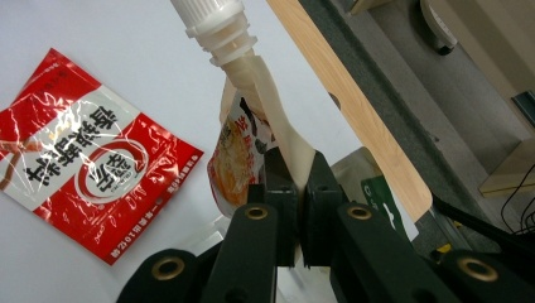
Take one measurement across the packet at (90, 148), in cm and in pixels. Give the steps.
Physical size ≈ 15.7 cm
Opposite edges: (42, 218), (124, 100)
Apparent size = √((124 − 42)² + (218 − 100)²) = 144 px
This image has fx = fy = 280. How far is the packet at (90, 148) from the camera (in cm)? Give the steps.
Depth = focal length × physical size ÷ apparent size = 280 × 15.7 ÷ 144 = 30.5 cm
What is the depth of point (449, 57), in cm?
163.3
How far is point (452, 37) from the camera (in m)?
1.53
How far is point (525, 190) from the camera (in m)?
1.17
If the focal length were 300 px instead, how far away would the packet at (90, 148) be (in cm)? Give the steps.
Depth = focal length × physical size ÷ apparent size = 300 × 15.7 ÷ 144 = 32.7 cm
